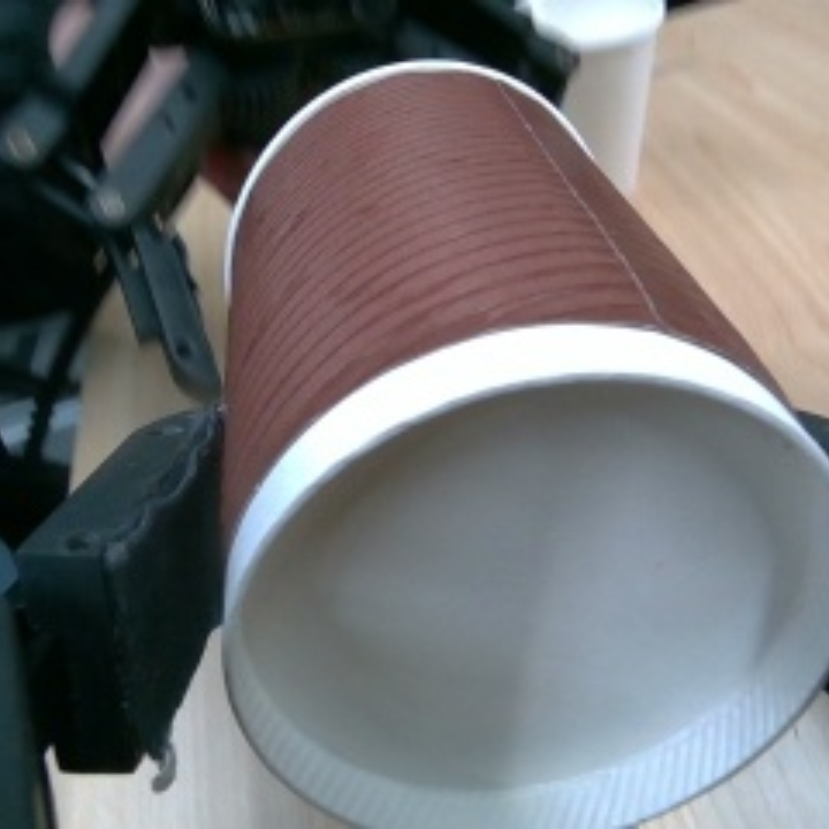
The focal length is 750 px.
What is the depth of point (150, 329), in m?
0.16
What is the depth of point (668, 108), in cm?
44.3
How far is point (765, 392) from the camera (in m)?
0.07
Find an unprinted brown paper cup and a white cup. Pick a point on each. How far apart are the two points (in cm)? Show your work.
Unprinted brown paper cup: pixel (547, 554), depth ≈ 7.3 cm
White cup: pixel (613, 108), depth ≈ 34.3 cm
Offset across the image ≈ 17.0 cm
Depth offset = 34.3 - 7.3 = 27.0 cm
Distance = √(offset across the image² + depth offset²) = √(17.0² + 27.0²) = 31.9 cm
